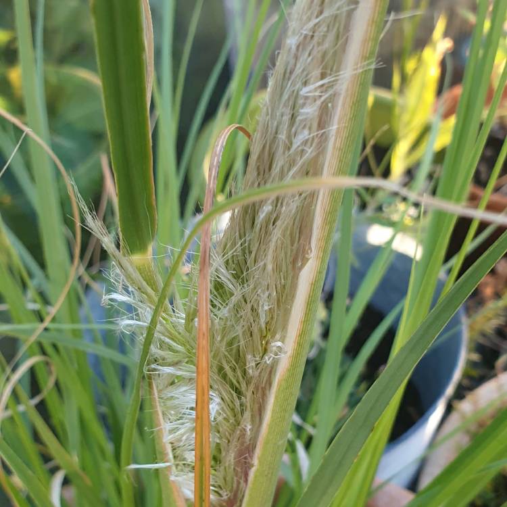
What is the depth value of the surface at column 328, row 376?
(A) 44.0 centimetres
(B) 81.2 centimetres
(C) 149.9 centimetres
A
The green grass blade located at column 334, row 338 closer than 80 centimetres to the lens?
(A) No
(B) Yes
B
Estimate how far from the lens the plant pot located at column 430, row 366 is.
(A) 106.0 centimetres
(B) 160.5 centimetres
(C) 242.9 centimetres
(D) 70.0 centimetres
D
